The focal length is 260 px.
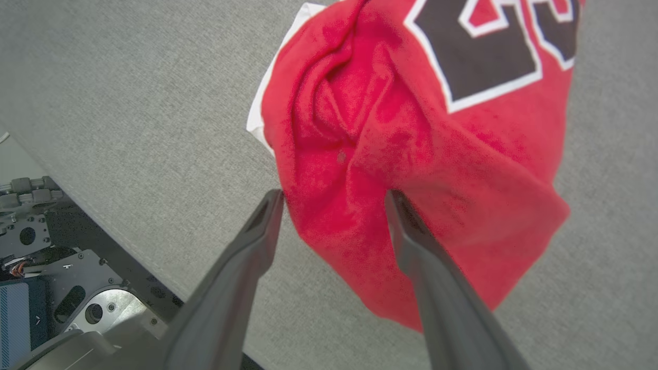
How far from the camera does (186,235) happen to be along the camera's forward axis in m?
0.168

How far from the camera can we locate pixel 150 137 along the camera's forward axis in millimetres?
168

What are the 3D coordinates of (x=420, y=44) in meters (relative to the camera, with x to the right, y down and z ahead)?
(0.030, -0.047, 0.085)

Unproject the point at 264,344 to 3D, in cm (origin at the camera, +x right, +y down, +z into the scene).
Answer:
(-4.1, 10.0, 16.3)

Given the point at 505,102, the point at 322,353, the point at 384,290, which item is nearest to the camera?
the point at 505,102

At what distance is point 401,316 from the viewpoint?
0.126 metres

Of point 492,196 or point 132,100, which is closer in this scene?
point 492,196

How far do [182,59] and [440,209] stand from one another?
181 millimetres

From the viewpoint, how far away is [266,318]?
0.163 m

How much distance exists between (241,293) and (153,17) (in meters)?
0.199

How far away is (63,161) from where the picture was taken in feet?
0.573

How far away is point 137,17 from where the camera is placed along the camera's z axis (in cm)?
17.0

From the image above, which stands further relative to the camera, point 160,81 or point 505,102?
point 160,81

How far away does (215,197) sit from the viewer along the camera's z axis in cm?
16.6

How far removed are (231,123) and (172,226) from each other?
3.08 inches

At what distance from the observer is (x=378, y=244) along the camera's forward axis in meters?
0.117

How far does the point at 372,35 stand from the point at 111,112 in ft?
0.583

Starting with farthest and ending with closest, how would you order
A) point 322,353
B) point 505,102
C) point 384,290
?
point 322,353
point 384,290
point 505,102

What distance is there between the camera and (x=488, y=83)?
86mm

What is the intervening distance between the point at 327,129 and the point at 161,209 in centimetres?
13.2

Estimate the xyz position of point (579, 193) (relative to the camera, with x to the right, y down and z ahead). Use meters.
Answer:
(0.163, 0.006, 0.162)

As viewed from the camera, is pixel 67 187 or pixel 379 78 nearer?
pixel 379 78

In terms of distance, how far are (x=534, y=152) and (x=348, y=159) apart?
0.219 feet
